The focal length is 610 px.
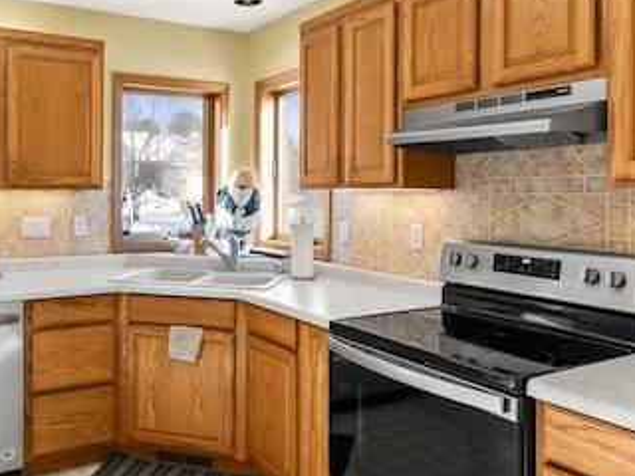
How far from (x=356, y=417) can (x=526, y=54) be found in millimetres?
1367

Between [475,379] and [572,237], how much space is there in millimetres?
818

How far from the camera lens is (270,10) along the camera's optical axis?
3.64 meters

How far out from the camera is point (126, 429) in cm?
308

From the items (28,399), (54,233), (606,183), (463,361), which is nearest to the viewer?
(463,361)

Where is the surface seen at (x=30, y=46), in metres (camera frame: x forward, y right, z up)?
(2.96, -1.50, 1.00)

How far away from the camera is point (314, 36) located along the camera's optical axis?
298cm

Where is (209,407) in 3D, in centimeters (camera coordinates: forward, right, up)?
(298, -53, -81)

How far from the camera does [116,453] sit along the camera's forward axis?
3.16m

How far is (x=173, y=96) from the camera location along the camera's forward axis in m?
3.95

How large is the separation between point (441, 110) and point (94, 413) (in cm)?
217

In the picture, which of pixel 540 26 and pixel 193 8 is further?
pixel 193 8

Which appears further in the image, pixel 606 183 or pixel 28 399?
pixel 28 399

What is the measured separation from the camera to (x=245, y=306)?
289cm

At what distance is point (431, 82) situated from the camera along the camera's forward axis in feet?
7.96

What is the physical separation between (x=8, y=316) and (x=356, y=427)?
1.64 m

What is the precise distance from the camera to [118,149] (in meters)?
3.66

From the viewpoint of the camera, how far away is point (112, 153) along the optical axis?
3661mm

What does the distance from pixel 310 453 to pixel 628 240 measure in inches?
55.1

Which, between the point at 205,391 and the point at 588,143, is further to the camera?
the point at 205,391

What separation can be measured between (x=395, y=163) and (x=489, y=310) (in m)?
0.67

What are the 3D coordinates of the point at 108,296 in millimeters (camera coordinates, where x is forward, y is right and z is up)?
(2999, -1060, -292)

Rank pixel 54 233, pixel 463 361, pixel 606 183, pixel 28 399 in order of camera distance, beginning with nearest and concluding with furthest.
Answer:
pixel 463 361, pixel 606 183, pixel 28 399, pixel 54 233
